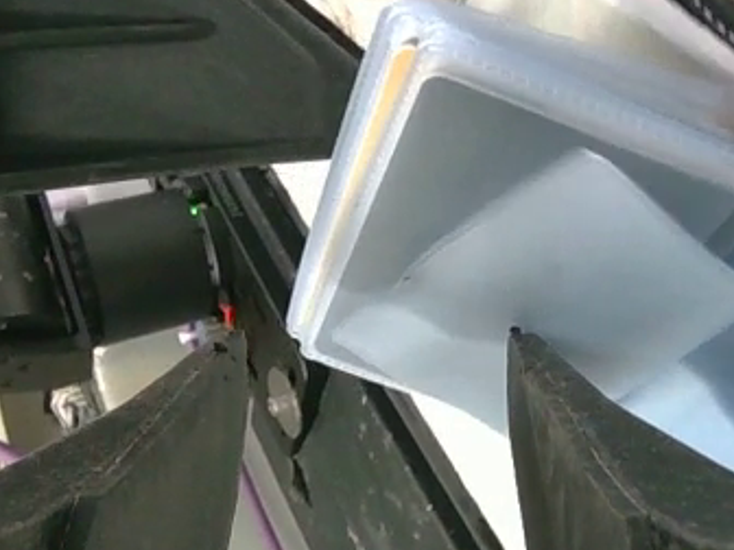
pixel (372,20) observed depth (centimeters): 23
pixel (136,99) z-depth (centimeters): 15
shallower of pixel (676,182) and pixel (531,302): pixel (676,182)
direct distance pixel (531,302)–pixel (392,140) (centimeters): 4
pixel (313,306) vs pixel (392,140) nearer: pixel (392,140)
